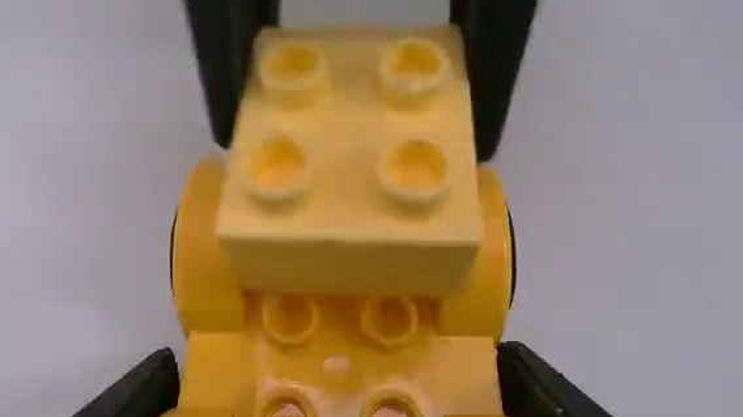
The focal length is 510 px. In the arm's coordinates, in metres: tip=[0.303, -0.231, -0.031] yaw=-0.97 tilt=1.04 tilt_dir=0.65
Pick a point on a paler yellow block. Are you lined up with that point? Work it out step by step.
Paler yellow block: pixel (349, 150)
Spot straight below the gripper: (338, 374)
Offset right in the image ≈ 0.006 m
Offset up in the image ≈ 0.019 m
Image right, in the arm's axes = (cos(yaw), sin(yaw)) = (cos(-0.97), sin(-0.97)) = (0.565, -0.825)
Image up, in the arm's axes = (-sin(yaw), cos(yaw)) = (0.825, 0.565)
Move = offset right × image right + offset up × image up = 0.006 × (0.565, -0.825) + 0.019 × (0.825, 0.565) = (0.019, 0.006) m
New position = tip + move = (0.303, -0.231) + (0.019, 0.006) = (0.322, -0.225) m
Length of the move = √(0.019² + 0.006²) = 0.01992 m
Lined up (within 0.02 m)? 0.01992 < 0.02, so yes
